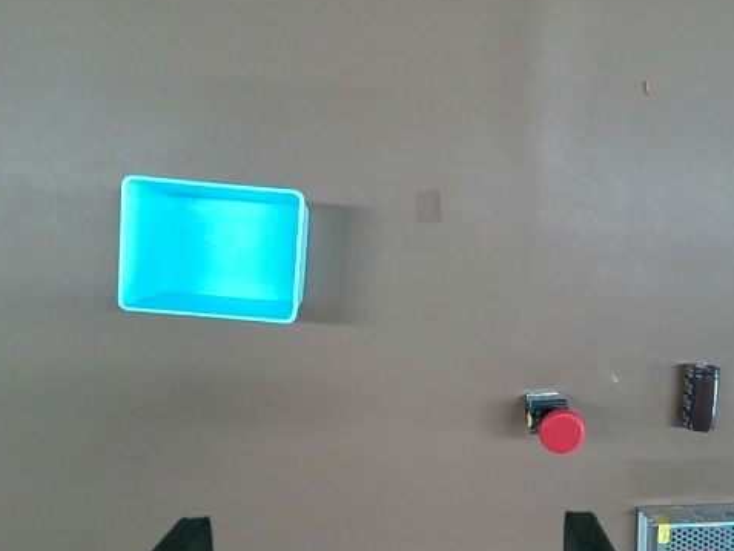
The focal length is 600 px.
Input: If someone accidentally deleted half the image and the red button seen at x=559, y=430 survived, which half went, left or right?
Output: left
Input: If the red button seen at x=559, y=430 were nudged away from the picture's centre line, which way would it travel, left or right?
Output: right
